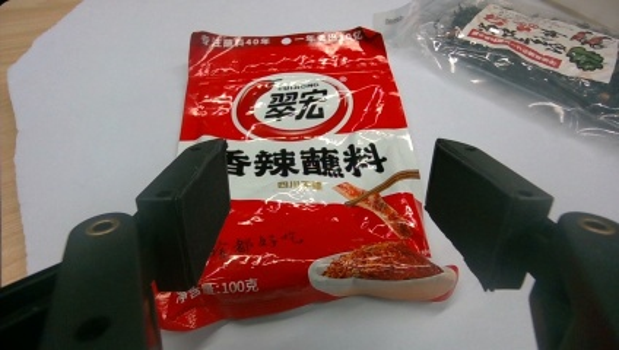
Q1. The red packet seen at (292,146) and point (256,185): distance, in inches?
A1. 1.7 inches.

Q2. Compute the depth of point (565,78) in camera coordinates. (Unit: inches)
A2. 10.0 inches.

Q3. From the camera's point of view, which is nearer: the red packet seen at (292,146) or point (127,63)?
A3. The red packet seen at (292,146).

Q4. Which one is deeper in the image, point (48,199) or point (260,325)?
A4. Point (48,199).

